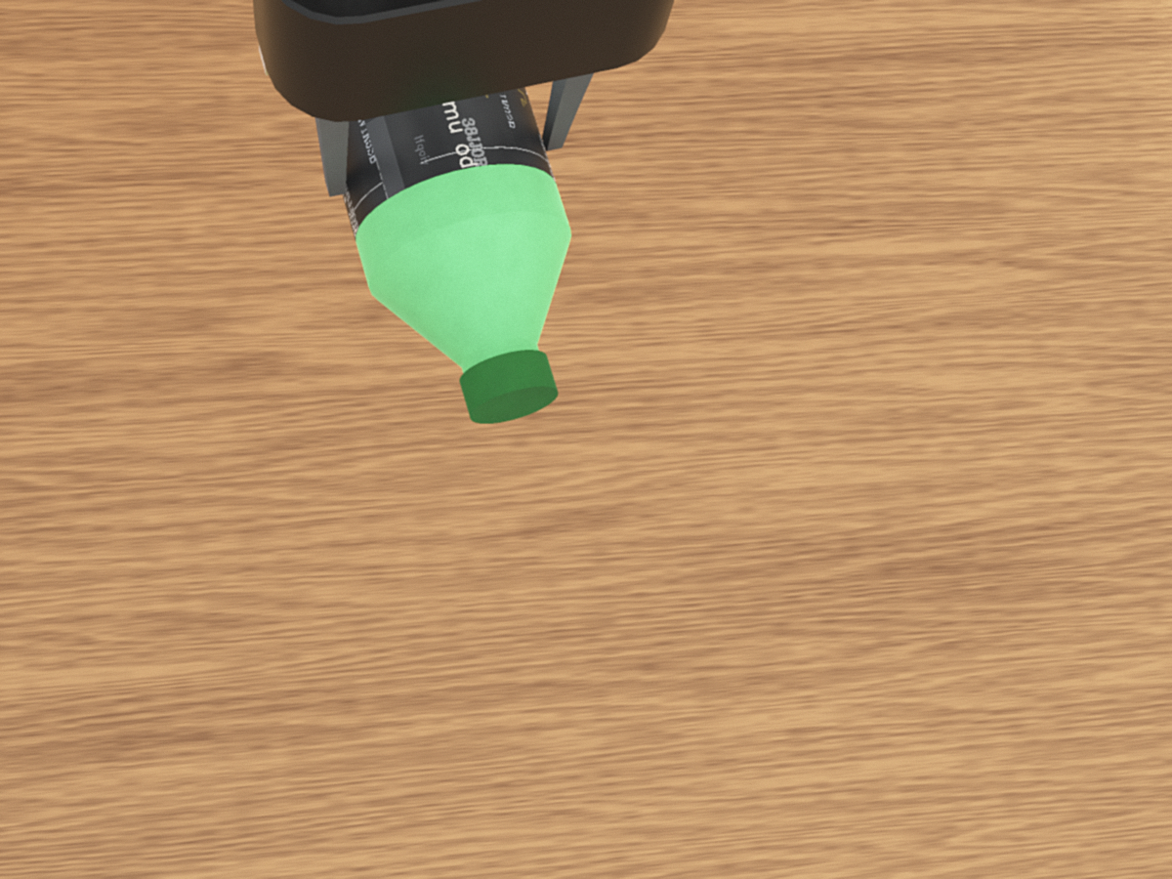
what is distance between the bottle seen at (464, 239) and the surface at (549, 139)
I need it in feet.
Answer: 0.2
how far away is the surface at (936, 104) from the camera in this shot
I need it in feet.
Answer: 5.3
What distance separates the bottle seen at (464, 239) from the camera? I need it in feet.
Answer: 2.0
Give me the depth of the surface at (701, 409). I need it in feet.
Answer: 4.9
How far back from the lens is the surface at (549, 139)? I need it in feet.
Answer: 2.1
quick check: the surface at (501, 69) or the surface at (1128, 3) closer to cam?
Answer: surface at (501, 69)
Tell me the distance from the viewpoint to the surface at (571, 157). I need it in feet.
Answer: 5.1
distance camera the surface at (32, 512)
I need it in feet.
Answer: 4.6
